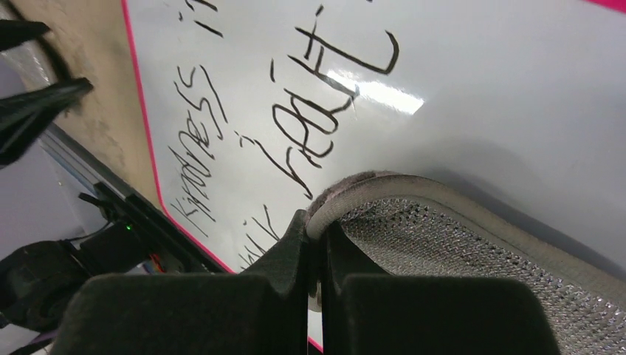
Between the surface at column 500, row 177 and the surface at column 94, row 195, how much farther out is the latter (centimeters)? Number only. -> 36.4
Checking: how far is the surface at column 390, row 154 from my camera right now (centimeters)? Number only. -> 14.8
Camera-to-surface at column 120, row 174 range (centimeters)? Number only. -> 39.4
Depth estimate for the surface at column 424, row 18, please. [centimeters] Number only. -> 11.4
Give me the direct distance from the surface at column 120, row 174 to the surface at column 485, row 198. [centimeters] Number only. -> 41.0
